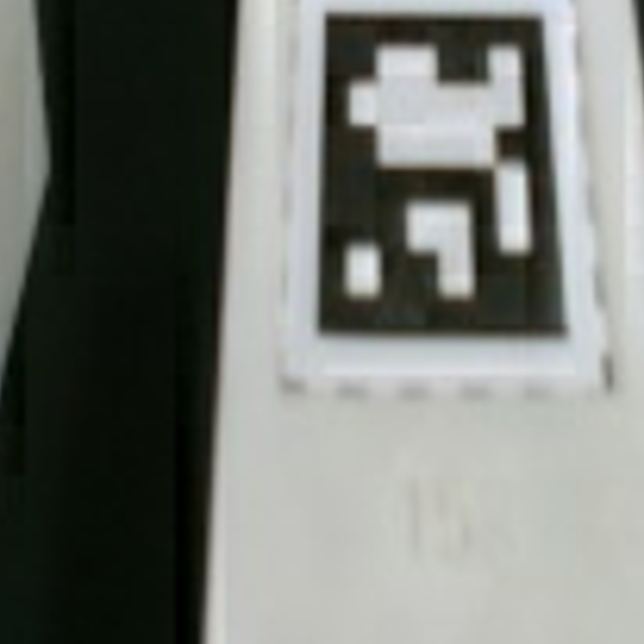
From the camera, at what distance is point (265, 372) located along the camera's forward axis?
0.226ft

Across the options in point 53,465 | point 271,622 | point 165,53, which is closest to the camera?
point 271,622

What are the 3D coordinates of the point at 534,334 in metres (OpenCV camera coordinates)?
(0.015, 0.001, 0.069)

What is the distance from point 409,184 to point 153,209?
0.060m

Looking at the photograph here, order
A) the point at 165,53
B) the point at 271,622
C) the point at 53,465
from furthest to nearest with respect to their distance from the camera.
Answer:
the point at 165,53 > the point at 53,465 > the point at 271,622

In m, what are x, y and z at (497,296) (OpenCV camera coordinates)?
(0.012, -0.001, 0.069)

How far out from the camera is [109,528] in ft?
0.369

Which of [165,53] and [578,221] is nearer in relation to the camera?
[578,221]

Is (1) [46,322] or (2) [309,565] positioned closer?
(2) [309,565]

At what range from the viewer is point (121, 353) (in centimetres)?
12.0

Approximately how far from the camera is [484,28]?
0.255 feet

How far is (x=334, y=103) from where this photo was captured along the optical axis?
0.076m

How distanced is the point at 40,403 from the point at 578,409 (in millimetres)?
72

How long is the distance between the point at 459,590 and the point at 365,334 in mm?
13

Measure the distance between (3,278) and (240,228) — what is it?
53mm

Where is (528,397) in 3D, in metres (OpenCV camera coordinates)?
(0.014, 0.003, 0.067)

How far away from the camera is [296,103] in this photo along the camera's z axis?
77mm

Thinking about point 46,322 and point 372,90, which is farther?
point 46,322

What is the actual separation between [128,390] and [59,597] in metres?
0.016

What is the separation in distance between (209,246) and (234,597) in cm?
6.3

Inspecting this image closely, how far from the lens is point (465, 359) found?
0.223 ft

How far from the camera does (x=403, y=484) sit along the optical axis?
2.57 inches

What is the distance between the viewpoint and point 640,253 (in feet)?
0.231
